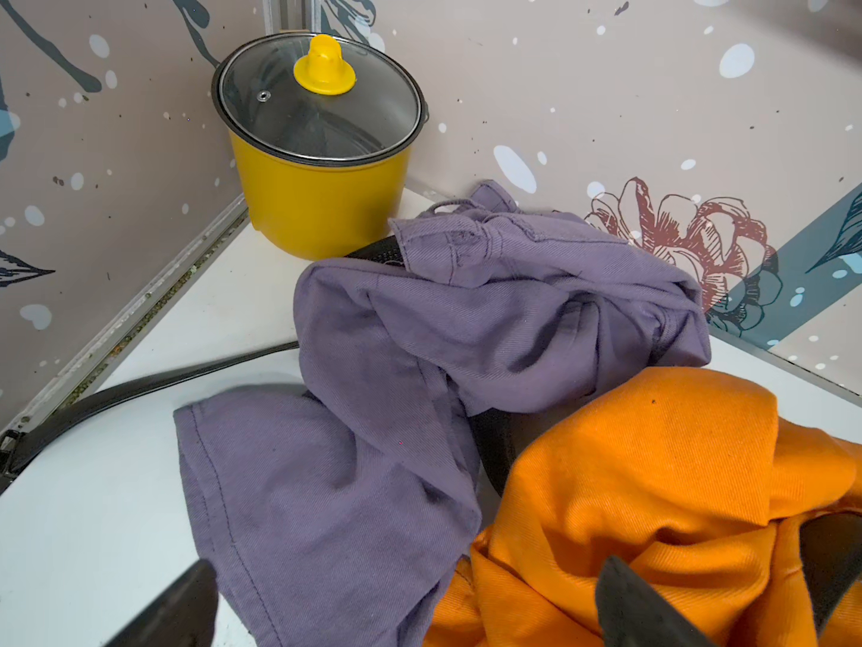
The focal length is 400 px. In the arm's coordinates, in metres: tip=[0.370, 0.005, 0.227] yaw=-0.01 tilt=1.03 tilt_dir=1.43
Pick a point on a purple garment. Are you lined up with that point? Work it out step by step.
Purple garment: at (393, 370)
Where the gripper would land, going straight down: (343, 600)
Error right in the picture: about 0.024 m
Error up in the picture: about 0.133 m
Picture right, in the arm's axes = (cos(yaw), sin(yaw)) = (cos(-0.01), sin(-0.01)) = (1.000, -0.010)
Picture up, in the arm's axes = (-sin(yaw), cos(yaw)) = (0.010, 1.000)
Move = error right * picture right + error up * picture up = 0.024 * (1.000, -0.010) + 0.133 * (0.010, 1.000) = (0.025, 0.133) m
New position = tip + move = (0.370, 0.005) + (0.025, 0.133) = (0.395, 0.138) m
Distance to move = sqrt(0.025^2 + 0.133^2) = 0.135 m
Lined up (within 0.02 m)? 0.135 >= 0.02, so no
